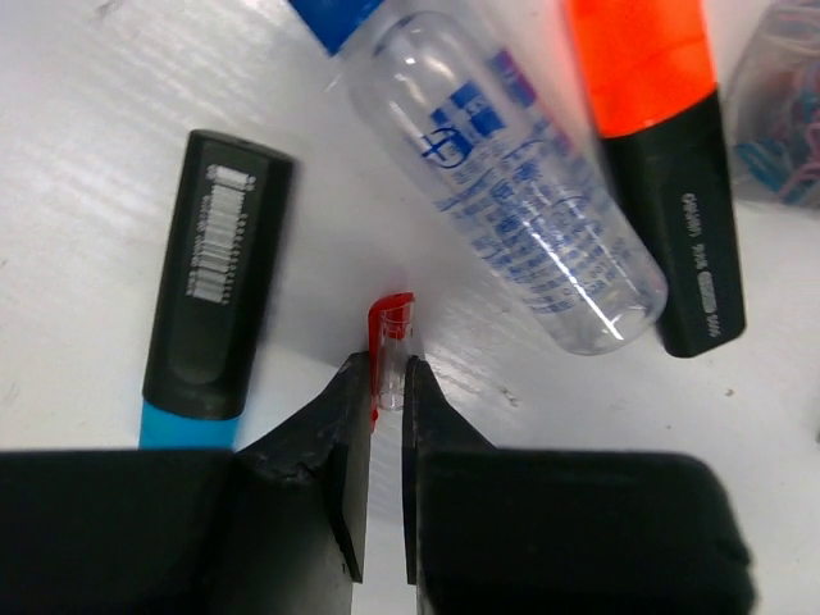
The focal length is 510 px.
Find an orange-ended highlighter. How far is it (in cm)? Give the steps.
Pixel: (647, 69)
Edges: (614, 182), (725, 154)
Size in pixels = √((725 - 614)² + (182 - 154)²) = 114 px
Physical size ≈ 2.5 cm
Depth = focal length × physical size / size in pixels = 510 × 2.5 / 114 = 11.2 cm
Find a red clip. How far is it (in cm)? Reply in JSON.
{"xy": [393, 306], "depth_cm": 13.7}
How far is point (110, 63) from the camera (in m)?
0.108
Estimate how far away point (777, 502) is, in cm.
19.5
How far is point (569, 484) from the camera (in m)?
0.033
